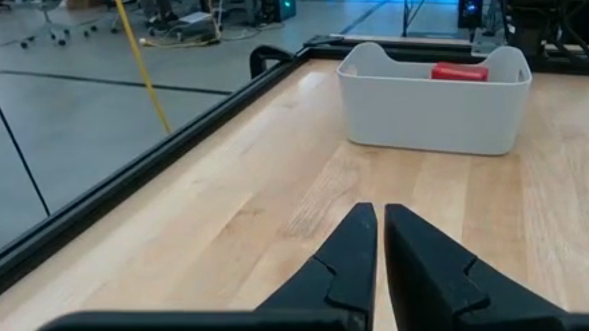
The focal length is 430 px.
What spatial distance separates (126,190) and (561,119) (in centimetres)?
48.9

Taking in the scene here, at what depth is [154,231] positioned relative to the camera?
0.38 m

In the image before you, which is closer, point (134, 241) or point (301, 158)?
point (134, 241)

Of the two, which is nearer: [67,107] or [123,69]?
[67,107]

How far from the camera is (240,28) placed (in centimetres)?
445.6

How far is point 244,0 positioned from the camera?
4390 millimetres

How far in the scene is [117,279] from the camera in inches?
13.26

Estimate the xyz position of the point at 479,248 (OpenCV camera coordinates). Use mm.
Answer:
(143, 64, 324)

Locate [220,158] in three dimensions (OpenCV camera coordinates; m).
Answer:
(-0.079, -0.008, 0.479)

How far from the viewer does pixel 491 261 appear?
1.019 feet

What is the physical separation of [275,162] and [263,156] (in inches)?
0.81

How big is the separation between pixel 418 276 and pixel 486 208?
1.060 feet

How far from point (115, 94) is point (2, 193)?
120.2cm

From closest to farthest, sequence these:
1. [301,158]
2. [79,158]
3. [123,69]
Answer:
[301,158], [79,158], [123,69]

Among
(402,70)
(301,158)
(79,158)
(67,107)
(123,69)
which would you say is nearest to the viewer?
(301,158)

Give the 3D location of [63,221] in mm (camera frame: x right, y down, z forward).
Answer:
(-190, 46, 379)

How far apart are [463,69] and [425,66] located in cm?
7.4

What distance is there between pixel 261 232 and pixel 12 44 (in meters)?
5.25

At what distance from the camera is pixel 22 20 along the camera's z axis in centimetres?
517.7

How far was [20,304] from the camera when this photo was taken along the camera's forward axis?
0.33 meters

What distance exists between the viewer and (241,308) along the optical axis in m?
0.30

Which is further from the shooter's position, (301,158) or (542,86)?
(542,86)

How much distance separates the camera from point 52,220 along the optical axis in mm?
379
